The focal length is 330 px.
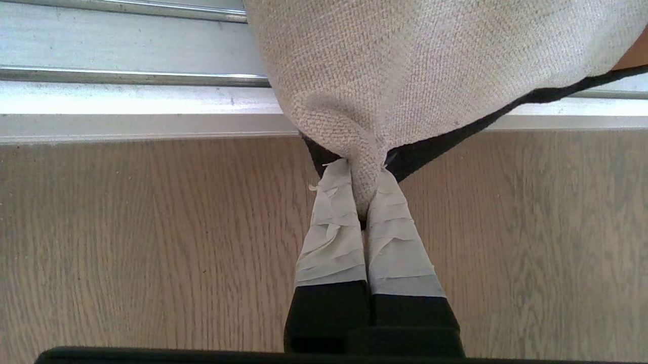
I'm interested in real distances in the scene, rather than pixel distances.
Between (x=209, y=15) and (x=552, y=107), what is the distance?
31.3 centimetres

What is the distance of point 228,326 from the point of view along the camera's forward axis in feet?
0.947

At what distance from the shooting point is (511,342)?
41.0cm

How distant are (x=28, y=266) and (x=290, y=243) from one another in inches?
7.71

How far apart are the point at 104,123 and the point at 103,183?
63 millimetres

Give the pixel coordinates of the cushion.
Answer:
[430,66]

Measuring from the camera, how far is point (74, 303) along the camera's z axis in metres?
0.247

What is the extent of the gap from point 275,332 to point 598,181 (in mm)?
466

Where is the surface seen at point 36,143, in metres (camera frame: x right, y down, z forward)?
(-0.203, -0.030, 0.229)

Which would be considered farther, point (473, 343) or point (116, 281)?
point (473, 343)

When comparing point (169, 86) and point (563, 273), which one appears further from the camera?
point (563, 273)

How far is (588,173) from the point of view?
438 mm

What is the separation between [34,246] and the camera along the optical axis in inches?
9.33

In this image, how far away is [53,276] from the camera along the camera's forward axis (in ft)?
0.794

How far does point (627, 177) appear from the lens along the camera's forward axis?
1.534 ft

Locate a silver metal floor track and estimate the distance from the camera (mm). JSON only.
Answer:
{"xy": [127, 101], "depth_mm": 195}

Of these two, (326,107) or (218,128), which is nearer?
(326,107)

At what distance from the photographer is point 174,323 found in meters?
0.273

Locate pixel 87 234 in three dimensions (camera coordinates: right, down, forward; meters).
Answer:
(-0.180, 0.037, 0.248)
